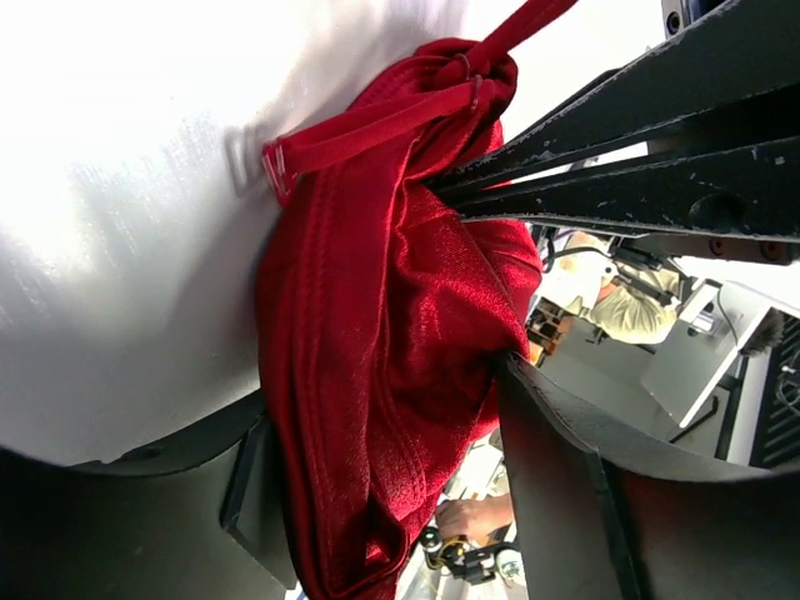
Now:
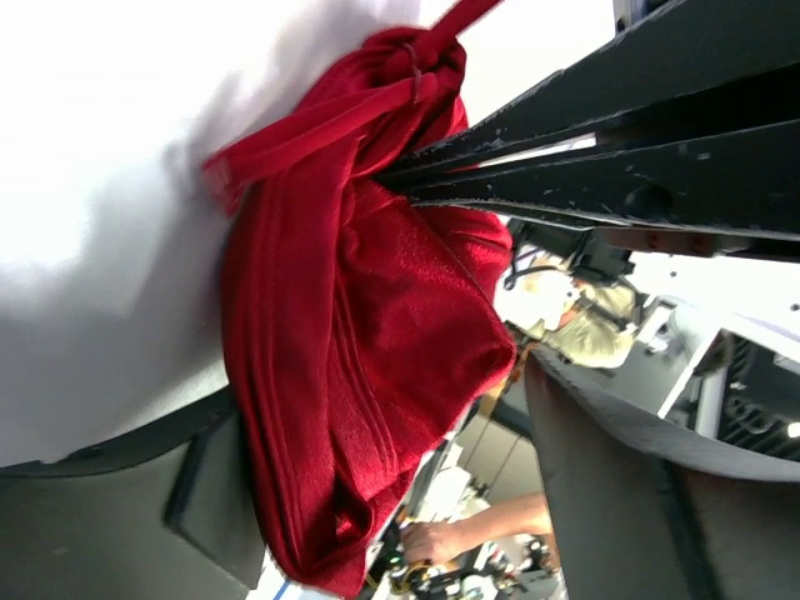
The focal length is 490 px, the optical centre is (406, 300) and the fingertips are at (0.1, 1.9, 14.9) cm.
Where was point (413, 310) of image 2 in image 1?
[450, 327]
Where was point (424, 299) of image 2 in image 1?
[462, 316]
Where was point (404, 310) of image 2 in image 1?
[442, 326]
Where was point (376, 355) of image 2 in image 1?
[408, 372]
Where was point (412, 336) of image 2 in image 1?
[450, 352]
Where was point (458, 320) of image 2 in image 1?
[491, 340]
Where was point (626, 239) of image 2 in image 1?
[686, 244]
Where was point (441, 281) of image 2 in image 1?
[479, 299]
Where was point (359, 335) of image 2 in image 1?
[393, 350]
